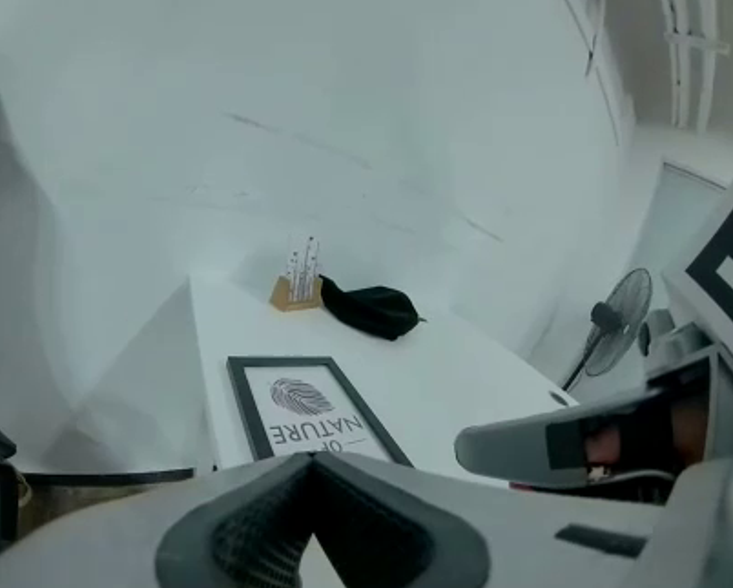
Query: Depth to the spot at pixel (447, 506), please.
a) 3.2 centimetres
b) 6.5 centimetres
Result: b
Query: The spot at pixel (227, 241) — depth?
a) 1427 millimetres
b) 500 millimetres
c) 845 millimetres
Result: b
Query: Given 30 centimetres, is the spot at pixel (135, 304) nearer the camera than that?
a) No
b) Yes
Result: a
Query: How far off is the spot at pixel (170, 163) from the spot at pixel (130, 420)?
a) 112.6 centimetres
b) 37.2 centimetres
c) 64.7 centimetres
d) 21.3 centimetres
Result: c
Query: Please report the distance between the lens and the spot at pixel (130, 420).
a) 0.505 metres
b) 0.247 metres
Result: a
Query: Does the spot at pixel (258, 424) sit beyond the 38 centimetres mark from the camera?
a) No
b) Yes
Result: a
